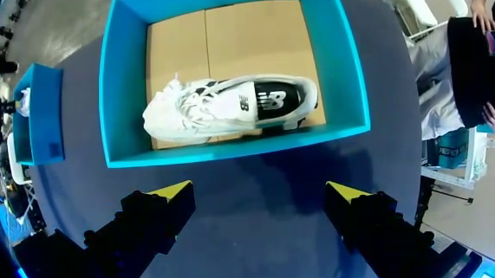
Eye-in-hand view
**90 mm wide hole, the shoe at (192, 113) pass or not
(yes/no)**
Yes

